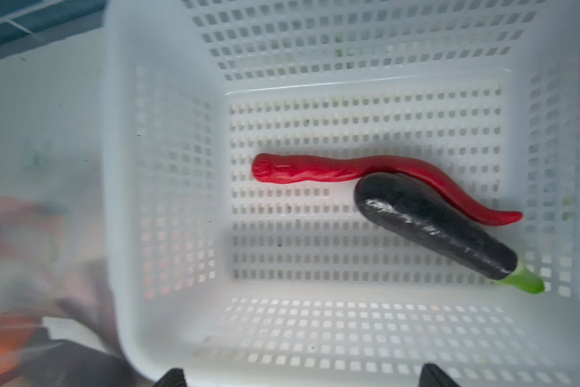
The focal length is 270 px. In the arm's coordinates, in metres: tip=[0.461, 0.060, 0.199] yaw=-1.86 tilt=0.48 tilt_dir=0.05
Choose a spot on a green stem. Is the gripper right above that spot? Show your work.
Green stem: at (523, 280)
Spot straight below the gripper: (326, 277)
Offset right in the image ≈ 0.158 m
Offset up in the image ≈ 0.010 m
Image right, in the arm's axes = (cos(yaw), sin(yaw)) = (cos(-1.86), sin(-1.86)) = (-0.285, -0.958)
Image up, in the arm's axes = (-sin(yaw), cos(yaw)) = (0.958, -0.285)
Move = offset right × image right + offset up × image up = 0.158 × (-0.285, -0.958) + 0.010 × (0.958, -0.285) = (-0.035, -0.154) m
Target = tip + move = (0.461, 0.060) + (-0.035, -0.154) = (0.426, -0.094) m
Distance to move = √((-0.035)² + (-0.154)²) = 0.158 m
Lined up (within 0.02 m)? 0.158 ≥ 0.02, so no
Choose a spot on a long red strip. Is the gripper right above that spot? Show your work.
Long red strip: at (322, 172)
Spot straight below the gripper: (326, 277)
Offset right in the image ≈ 0.000 m
Offset up in the image ≈ 0.096 m
Image right, in the arm's axes = (cos(yaw), sin(yaw)) = (cos(-1.86), sin(-1.86)) = (-0.285, -0.958)
Image up, in the arm's axes = (-sin(yaw), cos(yaw)) = (0.958, -0.285)
Move = offset right × image right + offset up × image up = 0.000 × (-0.285, -0.958) + 0.096 × (0.958, -0.285) = (0.092, -0.027) m
Target = tip + move = (0.461, 0.060) + (0.092, -0.027) = (0.553, 0.033) m
Distance to move = √(0.092² + (-0.027)²) = 0.096 m
Lined up (within 0.02 m)? 0.096 ≥ 0.02, so no
